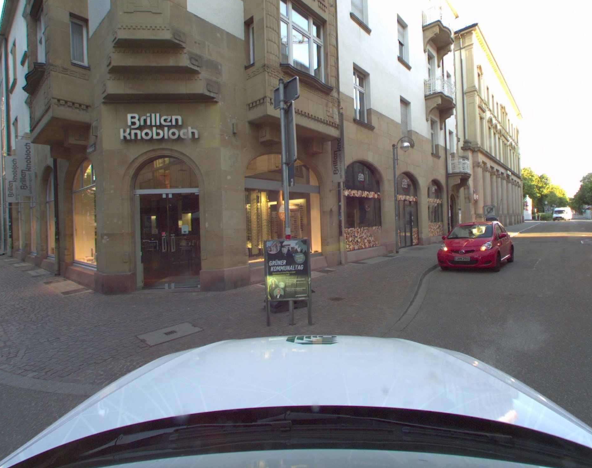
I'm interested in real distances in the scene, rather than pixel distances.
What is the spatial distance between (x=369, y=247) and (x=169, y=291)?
7761 mm

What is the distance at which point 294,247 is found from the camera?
4713 millimetres

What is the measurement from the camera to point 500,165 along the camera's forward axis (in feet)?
108

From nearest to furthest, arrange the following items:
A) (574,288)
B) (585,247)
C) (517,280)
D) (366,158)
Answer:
1. (574,288)
2. (517,280)
3. (366,158)
4. (585,247)

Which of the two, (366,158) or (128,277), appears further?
(366,158)

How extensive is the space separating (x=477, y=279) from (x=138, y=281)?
8.11 meters

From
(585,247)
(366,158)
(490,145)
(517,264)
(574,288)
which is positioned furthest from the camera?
(490,145)

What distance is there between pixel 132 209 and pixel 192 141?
2031mm

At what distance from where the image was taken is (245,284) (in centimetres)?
743

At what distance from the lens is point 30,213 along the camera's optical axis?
1493cm

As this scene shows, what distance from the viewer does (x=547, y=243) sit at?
15503mm

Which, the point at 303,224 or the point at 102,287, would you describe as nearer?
the point at 102,287

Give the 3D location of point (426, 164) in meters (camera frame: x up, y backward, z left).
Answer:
(3.77, -16.38, -7.19)

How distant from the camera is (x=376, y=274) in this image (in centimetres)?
819

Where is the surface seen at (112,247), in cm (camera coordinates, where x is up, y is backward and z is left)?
(-27, -691, 399)

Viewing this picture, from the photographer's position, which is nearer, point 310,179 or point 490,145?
point 310,179

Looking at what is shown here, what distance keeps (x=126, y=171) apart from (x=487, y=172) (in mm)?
31017

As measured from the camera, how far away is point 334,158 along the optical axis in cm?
979

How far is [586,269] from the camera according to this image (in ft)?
26.1

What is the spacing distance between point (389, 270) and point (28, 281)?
10.4 meters

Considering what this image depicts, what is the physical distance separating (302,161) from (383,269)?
3.98 meters

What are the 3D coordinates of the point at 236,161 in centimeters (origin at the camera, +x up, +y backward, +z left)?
(169, -720, 139)

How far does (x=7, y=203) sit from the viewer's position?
18031mm
